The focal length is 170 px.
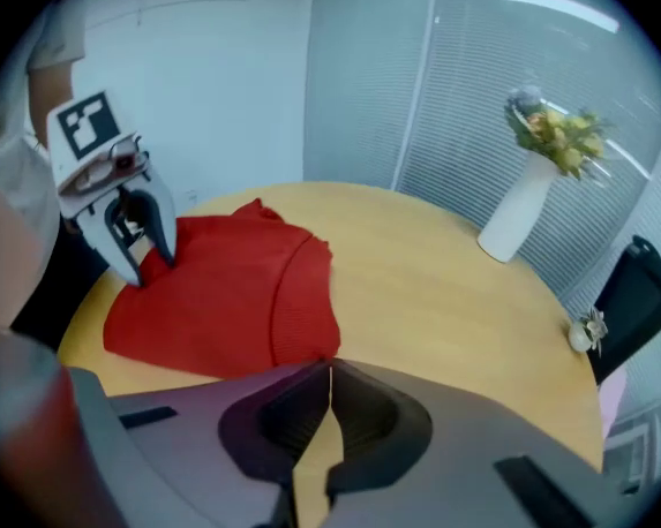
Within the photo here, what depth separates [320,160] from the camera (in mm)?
1407

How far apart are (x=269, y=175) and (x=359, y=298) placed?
1733 millimetres

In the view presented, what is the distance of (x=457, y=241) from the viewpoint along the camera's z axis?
33.0cm

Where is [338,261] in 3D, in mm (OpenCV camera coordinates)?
(11, -4, 246)

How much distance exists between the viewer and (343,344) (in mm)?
157

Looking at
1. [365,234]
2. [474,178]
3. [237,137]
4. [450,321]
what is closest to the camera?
[450,321]

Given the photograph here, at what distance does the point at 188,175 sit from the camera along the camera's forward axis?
1.20 metres

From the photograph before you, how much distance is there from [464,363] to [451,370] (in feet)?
0.07

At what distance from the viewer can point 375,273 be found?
9.23 inches

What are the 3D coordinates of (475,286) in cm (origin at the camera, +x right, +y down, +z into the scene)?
(23.9, 3.4, 23.3)

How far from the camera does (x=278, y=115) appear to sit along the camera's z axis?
4.055 feet

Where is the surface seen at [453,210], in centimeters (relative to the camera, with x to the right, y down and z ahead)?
(62.6, -28.1, 75.8)

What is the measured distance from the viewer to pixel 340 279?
8.69 inches

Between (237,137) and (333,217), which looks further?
(237,137)

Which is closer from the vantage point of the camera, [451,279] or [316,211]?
[451,279]

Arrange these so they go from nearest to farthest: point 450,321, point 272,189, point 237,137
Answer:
1. point 450,321
2. point 272,189
3. point 237,137

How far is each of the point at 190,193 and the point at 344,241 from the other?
1760mm

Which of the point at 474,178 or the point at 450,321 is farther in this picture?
the point at 474,178

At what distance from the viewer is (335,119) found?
1088 mm

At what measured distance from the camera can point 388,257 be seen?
0.26 metres

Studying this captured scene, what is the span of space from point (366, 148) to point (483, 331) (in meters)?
1.19

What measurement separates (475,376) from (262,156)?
1857 millimetres

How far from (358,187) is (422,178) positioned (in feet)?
1.91
